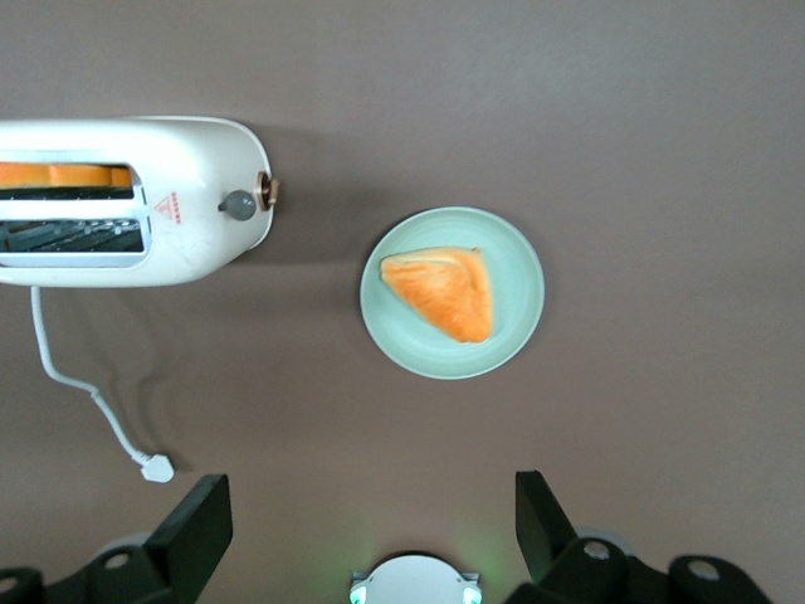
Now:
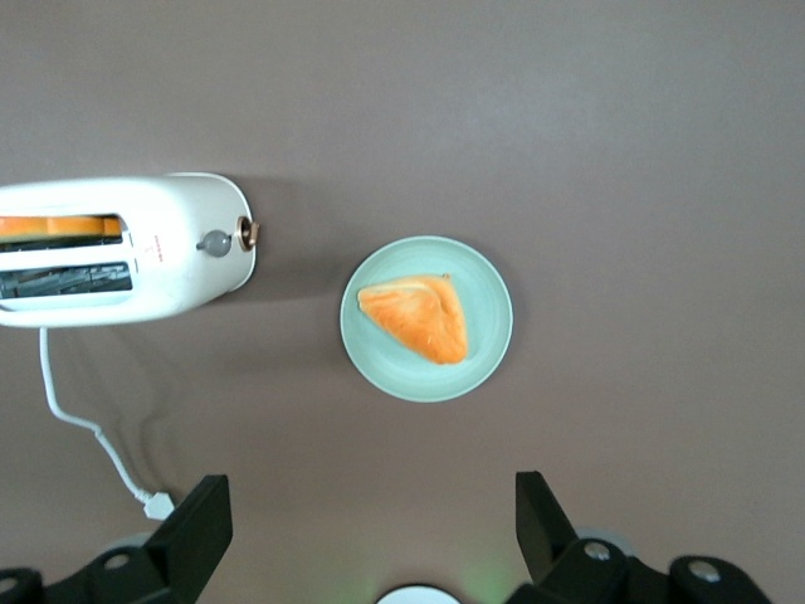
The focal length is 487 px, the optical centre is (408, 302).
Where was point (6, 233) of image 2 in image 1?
[4, 181]
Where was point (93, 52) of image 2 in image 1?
out of view
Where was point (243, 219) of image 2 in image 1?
[263, 175]
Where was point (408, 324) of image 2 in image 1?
[434, 300]
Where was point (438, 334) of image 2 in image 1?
[465, 311]
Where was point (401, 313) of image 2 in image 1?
[429, 288]
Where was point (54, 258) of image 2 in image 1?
[55, 210]
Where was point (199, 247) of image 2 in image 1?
[220, 208]
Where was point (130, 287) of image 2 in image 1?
[141, 248]
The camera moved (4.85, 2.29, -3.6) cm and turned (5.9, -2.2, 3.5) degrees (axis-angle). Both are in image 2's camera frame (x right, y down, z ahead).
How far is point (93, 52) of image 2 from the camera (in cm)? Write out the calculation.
Same point in image 1: out of view, so can't triangulate
Estimated depth ≈ 52.7 cm
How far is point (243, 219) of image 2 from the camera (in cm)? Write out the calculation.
Same point in image 1: (263, 175)
Lens distortion: small
Corrected for the turn = (263, 175) rotated by (-5.9, 2.2, -3.5) degrees = (280, 237)
Disparity in x = 280 - 243 = 37 px
Pixels from centre = 280 - 408 = -128 px
Depth = (focal length · move right - pixels from centre · move ahead) / disparity = (487 · 4.85 - (-128) · (-3.6)) / 37 = (2361.95 - 460.8) / 37 = 1901.15 / 37 = 51.4 cm
